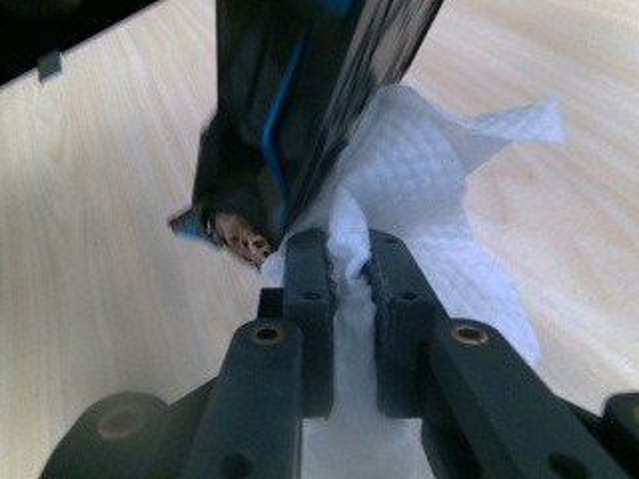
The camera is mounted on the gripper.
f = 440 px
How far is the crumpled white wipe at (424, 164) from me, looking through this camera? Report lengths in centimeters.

9.5 cm.

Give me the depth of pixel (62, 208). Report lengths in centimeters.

23.8 cm.

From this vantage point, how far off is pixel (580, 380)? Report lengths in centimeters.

12.2 cm.

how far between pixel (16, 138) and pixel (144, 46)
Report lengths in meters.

0.119 m.

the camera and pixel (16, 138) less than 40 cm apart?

Yes.

